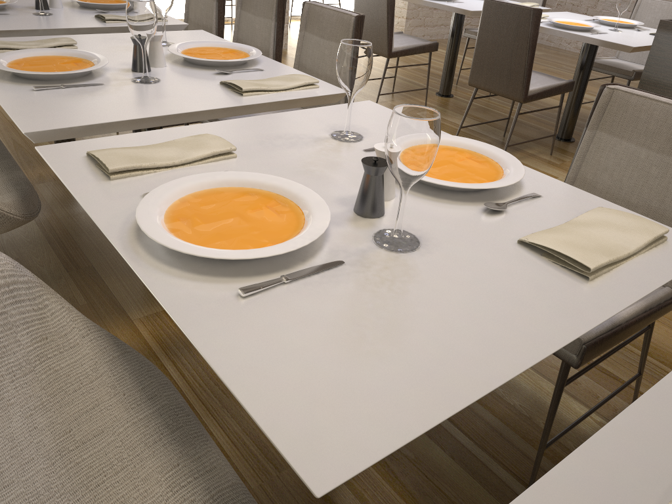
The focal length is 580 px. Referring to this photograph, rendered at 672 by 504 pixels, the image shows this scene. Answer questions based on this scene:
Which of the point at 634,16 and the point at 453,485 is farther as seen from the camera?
the point at 634,16

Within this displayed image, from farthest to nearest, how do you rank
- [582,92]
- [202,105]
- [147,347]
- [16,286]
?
1. [582,92]
2. [147,347]
3. [202,105]
4. [16,286]

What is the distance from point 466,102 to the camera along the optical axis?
4729mm

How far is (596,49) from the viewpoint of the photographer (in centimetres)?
376

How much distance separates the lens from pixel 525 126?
426 centimetres

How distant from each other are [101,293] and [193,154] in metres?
1.06

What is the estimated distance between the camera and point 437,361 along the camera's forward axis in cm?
73

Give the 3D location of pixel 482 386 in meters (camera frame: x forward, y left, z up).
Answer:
(0.70, -0.18, -0.19)

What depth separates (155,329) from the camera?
1903 millimetres

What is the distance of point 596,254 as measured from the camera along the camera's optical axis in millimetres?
968

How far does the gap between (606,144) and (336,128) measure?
0.75m

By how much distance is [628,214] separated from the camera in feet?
3.70

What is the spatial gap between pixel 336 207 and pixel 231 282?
1.04 ft

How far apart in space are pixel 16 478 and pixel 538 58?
6.87 metres

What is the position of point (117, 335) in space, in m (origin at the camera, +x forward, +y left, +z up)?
(1.86, 0.70, -0.34)

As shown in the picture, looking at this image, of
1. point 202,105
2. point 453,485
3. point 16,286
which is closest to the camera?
point 16,286

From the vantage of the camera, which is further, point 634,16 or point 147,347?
point 634,16

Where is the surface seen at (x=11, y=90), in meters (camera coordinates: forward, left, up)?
(1.54, 0.86, 0.36)

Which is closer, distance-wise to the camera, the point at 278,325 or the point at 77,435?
the point at 278,325

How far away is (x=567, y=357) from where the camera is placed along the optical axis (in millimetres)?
1278

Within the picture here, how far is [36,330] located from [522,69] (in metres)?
2.88

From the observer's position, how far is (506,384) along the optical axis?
1.82m

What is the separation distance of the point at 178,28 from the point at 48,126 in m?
1.41
